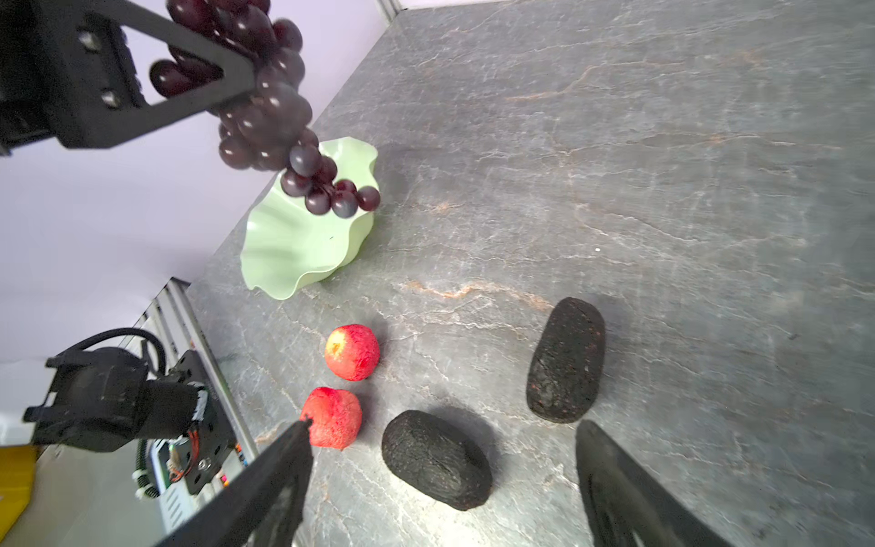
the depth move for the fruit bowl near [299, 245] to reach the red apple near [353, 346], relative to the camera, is closer
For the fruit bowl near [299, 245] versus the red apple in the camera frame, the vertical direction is up.
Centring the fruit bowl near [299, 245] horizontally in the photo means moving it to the right.
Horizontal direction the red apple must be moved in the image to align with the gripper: right.
